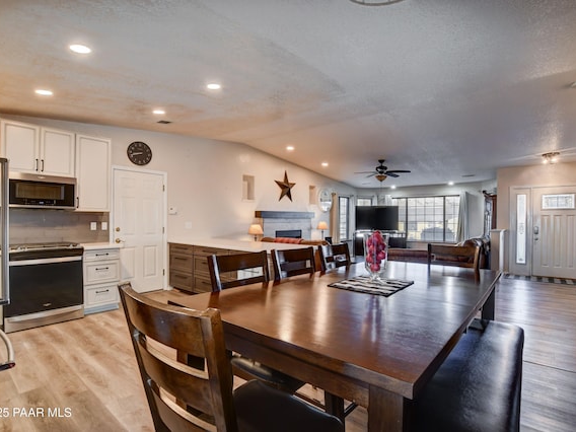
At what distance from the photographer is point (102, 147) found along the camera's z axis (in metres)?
4.55

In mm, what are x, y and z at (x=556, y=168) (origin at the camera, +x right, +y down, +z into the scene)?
(5680, -998, 6721)

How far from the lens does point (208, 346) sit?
71 cm

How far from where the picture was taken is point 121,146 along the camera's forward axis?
197 inches

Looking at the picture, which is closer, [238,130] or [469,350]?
[469,350]

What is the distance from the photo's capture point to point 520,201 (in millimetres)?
7095

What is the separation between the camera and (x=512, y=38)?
2.38 m

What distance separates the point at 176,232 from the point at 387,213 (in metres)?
7.03

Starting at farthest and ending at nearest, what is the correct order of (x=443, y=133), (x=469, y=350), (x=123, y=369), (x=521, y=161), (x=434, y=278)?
1. (x=521, y=161)
2. (x=443, y=133)
3. (x=123, y=369)
4. (x=434, y=278)
5. (x=469, y=350)

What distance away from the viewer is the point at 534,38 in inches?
93.4

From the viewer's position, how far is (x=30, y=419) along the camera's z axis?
2.07 meters

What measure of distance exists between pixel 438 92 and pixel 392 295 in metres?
2.85

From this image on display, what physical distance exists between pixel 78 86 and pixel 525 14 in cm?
388

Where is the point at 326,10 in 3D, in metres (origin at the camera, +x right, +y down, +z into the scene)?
(0.25, -1.33, 2.10)

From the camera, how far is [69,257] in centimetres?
395

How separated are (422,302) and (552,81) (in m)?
3.17

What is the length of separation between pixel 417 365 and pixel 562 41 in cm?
292

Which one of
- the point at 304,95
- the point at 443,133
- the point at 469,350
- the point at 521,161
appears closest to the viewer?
the point at 469,350

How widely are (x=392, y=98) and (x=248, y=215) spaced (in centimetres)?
406

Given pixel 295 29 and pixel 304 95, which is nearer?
pixel 295 29

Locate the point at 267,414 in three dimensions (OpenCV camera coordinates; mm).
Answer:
(-73, 704, 1158)

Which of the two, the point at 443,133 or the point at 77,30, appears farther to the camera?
the point at 443,133

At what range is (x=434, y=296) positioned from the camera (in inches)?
61.2
